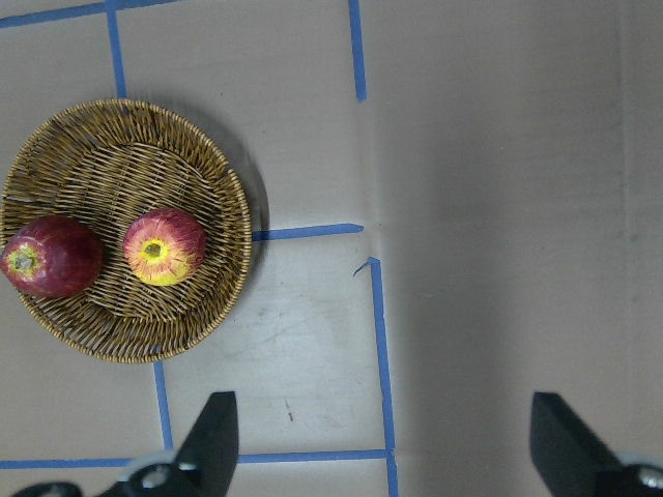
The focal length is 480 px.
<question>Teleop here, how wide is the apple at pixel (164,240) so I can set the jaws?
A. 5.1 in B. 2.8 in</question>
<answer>B</answer>
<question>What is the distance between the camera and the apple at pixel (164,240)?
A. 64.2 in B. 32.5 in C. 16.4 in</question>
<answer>C</answer>
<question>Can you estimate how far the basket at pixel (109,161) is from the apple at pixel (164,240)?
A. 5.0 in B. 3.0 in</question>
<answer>A</answer>
